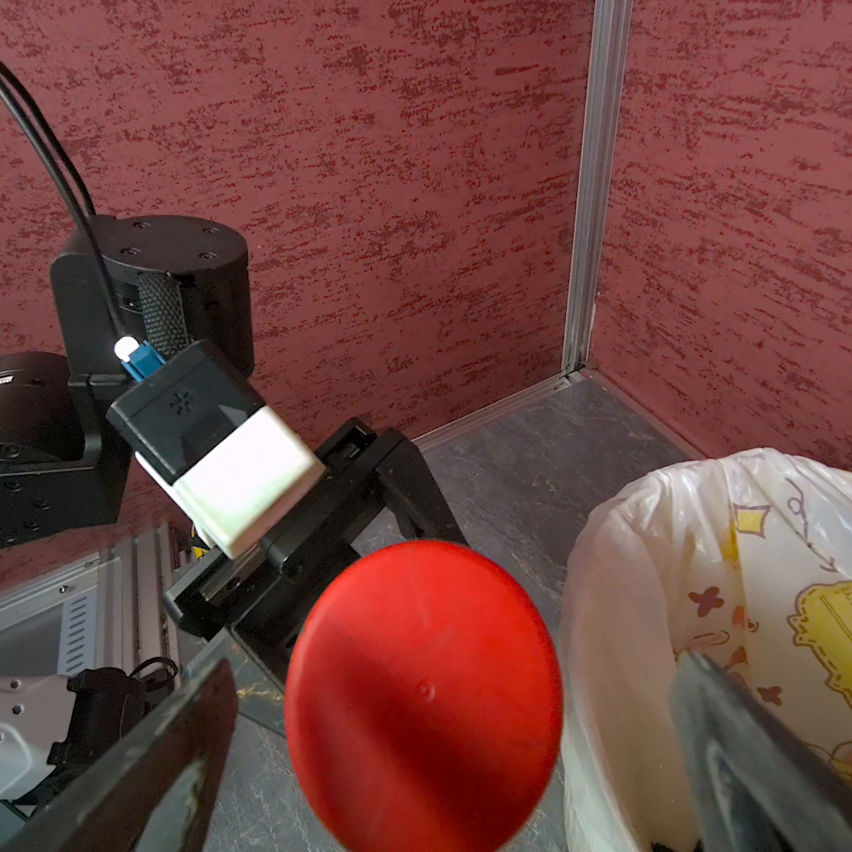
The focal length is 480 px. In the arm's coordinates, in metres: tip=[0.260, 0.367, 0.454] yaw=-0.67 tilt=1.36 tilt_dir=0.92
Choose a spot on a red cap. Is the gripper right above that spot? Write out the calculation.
Red cap: at (422, 672)
Spot straight below the gripper: (457, 718)
Error right in the image ≈ -0.007 m
Error up in the image ≈ 0.007 m
Image right, in the arm's axes = (cos(yaw), sin(yaw)) = (cos(-0.67), sin(-0.67)) = (0.784, -0.621)
Image up, in the arm's axes = (-sin(yaw), cos(yaw)) = (0.621, 0.784)
Move = error right · image right + error up · image up = -0.007 · (0.784, -0.621) + 0.007 · (0.621, 0.784) = (-0.001, 0.010) m
New position = tip + move = (0.260, 0.367) + (-0.001, 0.010) = (0.259, 0.377) m
Length of the move = √((-0.001)² + 0.010²) = 0.010 m
Lined up (within 0.02 m)? 0.010 < 0.02, so yes
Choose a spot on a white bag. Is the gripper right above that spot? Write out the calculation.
White bag: at (744, 560)
Spot straight below the gripper: (457, 718)
Error right in the image ≈ 0.170 m
Error up in the image ≈ 0.143 m
Image right, in the arm's axes = (cos(yaw), sin(yaw)) = (cos(-0.67), sin(-0.67)) = (0.784, -0.621)
Image up, in the arm's axes = (-sin(yaw), cos(yaw)) = (0.621, 0.784)
Move = error right · image right + error up · image up = 0.170 · (0.784, -0.621) + 0.143 · (0.621, 0.784) = (0.222, 0.007) m
New position = tip + move = (0.260, 0.367) + (0.222, 0.007) = (0.482, 0.374) m
Length of the move = √(0.222² + 0.007²) = 0.222 m
Lined up (within 0.02 m)? 0.222 ≥ 0.02, so no
